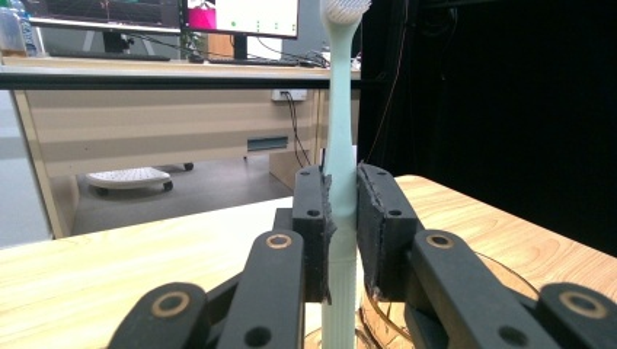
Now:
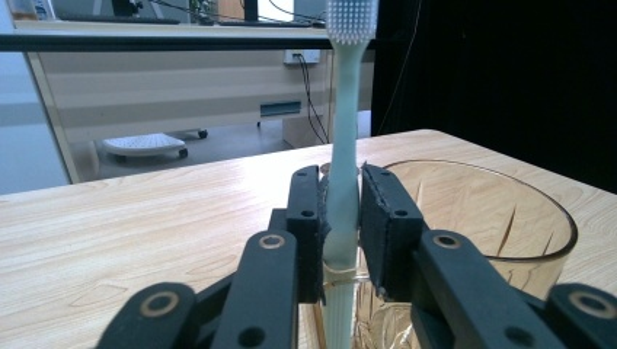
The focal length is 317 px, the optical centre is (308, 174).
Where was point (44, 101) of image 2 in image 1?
[26, 136]
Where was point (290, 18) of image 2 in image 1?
[278, 56]
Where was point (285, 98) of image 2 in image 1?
[273, 133]
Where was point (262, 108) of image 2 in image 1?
[249, 143]
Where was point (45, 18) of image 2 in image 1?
[35, 54]
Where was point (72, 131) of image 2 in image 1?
[53, 165]
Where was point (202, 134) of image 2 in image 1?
[188, 166]
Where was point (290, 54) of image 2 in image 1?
[278, 92]
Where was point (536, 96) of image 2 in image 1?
[512, 137]
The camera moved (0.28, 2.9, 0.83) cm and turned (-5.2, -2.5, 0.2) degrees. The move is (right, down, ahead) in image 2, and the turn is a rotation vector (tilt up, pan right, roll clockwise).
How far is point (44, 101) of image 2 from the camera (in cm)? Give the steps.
In image 1: (26, 136)
Lens distortion: small
Corrected for the turn = (26, 136) rotated by (5.2, 2.5, -0.2) degrees = (46, 109)
Disparity in y = 109 - 101 = 8 px, too small to triangulate
Depth ≈ 118.7 cm
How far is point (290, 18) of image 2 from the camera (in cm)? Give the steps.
In image 1: (278, 56)
Lens distortion: small
Corrected for the turn = (278, 56) rotated by (5.2, 2.5, -0.2) degrees = (291, 23)
Disparity in y = 23 - 18 = 5 px, too small to triangulate
Depth ≈ 188.3 cm
